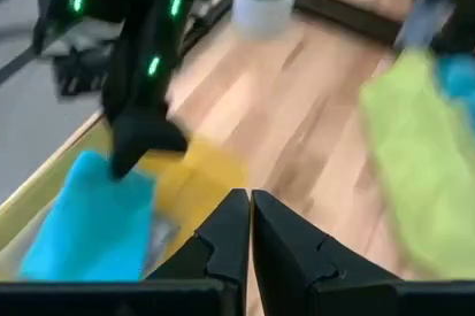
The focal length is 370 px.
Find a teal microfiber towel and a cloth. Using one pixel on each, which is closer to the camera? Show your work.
Teal microfiber towel: at (92, 240), depth ~ 39.0 cm
Cloth: at (445, 192), depth ~ 46.8 cm
Depths: 39.0 < 46.8
Answer: teal microfiber towel
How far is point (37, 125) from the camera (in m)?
1.53
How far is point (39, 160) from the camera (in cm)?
143.9
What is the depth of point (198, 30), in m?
0.62
